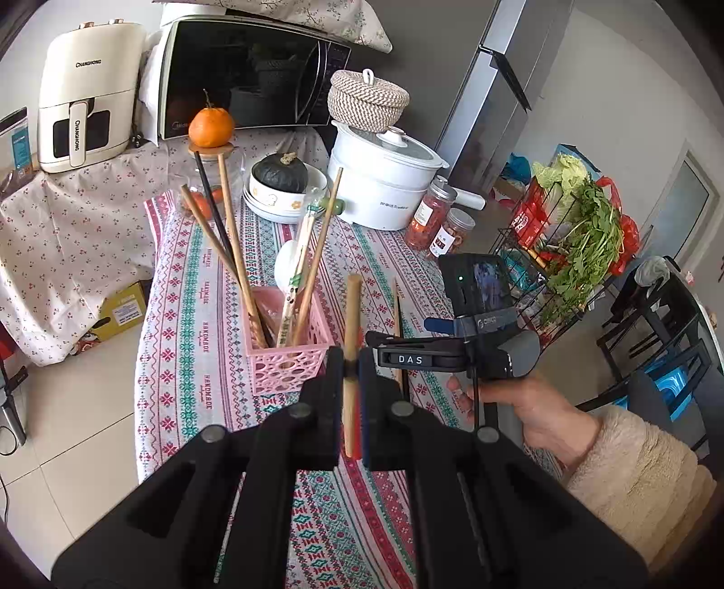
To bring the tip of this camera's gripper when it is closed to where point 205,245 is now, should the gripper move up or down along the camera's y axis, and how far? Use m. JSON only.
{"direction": "up", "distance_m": 0.097}

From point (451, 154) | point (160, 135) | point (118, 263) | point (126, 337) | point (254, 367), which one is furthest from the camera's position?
point (451, 154)

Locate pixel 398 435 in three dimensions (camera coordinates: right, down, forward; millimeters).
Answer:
(15, 45, 75)

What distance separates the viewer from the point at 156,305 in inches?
11.88

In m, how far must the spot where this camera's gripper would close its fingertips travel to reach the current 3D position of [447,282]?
0.13

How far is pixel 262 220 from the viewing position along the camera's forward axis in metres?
0.49

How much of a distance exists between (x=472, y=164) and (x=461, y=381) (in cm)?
79.4

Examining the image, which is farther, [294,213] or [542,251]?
[542,251]

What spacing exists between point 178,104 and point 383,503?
0.67 meters

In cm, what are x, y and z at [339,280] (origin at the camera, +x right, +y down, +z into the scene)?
(-1.7, -0.8, 44.3)

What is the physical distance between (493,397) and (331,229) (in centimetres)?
42.2

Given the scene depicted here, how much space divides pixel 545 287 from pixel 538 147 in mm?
2512

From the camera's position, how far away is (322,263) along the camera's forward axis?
0.46 metres

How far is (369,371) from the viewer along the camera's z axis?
0.10 m

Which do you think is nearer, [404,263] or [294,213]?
[294,213]

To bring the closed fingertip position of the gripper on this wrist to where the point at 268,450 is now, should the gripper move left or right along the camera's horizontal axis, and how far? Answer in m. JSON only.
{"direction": "left", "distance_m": 0.021}

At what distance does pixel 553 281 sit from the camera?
41.5 cm

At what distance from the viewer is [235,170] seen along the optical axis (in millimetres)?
453

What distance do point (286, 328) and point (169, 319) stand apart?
168 mm

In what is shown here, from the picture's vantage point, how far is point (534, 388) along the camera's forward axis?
183 millimetres

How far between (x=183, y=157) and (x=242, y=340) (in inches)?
17.07

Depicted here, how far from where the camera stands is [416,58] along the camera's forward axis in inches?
22.73

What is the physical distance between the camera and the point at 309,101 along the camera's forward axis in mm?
573

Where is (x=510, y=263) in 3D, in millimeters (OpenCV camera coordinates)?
(392, -53, 596)

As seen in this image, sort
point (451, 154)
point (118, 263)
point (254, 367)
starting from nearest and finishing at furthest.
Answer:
point (254, 367), point (118, 263), point (451, 154)

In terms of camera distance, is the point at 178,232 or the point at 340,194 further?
the point at 340,194

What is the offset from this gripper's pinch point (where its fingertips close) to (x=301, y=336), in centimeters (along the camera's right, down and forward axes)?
(-4.8, 1.7, 14.7)
